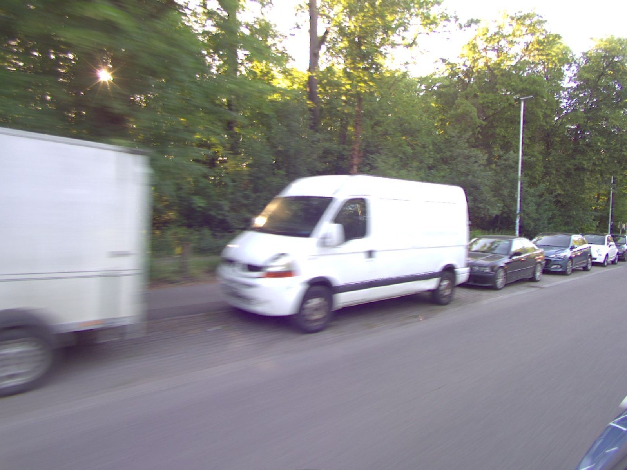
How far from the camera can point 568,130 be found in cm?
3591

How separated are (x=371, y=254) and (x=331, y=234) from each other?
821mm

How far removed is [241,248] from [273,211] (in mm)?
1005

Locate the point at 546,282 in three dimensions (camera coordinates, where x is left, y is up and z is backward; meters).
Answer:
(-6.85, -1.34, -11.56)

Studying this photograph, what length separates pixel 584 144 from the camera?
2945 cm

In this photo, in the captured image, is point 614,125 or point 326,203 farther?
point 614,125

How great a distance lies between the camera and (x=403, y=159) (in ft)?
77.9

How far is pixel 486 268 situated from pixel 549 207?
23069 mm

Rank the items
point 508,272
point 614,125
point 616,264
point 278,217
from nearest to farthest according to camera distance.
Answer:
point 278,217, point 508,272, point 616,264, point 614,125

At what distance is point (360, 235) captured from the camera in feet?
20.6

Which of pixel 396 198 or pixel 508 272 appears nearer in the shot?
pixel 396 198

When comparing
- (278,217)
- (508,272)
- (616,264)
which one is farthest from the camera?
(616,264)

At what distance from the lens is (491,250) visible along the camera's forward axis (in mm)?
10918

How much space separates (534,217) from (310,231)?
924 inches

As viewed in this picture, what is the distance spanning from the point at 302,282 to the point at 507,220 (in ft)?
79.0

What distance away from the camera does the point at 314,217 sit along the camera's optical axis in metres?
6.02

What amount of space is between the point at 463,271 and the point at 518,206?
16.4 meters

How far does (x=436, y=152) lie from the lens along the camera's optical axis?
28.3m

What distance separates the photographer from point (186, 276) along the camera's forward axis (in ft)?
29.5

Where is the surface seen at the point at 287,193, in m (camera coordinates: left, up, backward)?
(0.48, 0.73, -7.03)

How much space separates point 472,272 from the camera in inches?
398

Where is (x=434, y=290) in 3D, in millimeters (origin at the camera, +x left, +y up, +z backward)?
(-2446, -1070, -7919)
